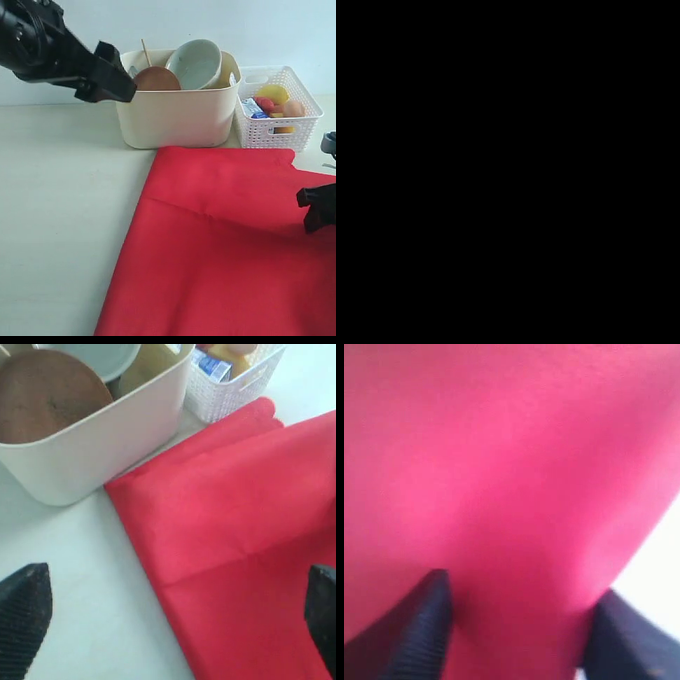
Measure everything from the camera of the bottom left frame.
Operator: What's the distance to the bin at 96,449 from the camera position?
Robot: around 35.5 cm
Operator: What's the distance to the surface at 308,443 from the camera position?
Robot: around 46.2 cm
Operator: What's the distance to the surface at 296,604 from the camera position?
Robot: around 38.3 cm
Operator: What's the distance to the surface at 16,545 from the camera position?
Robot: around 40.8 cm
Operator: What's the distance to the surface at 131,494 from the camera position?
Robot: around 42.2 cm
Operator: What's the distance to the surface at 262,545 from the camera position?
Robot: around 41.0 cm
